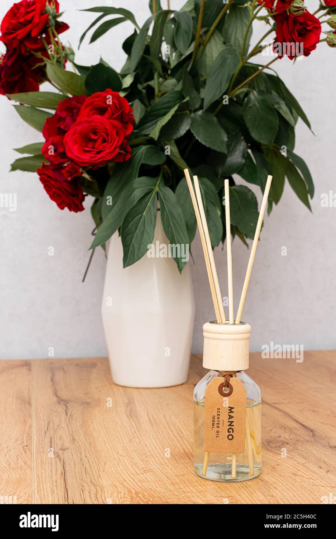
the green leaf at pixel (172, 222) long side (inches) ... 3.9
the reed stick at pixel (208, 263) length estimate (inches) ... 10.0
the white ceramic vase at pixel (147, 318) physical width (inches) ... 4.2
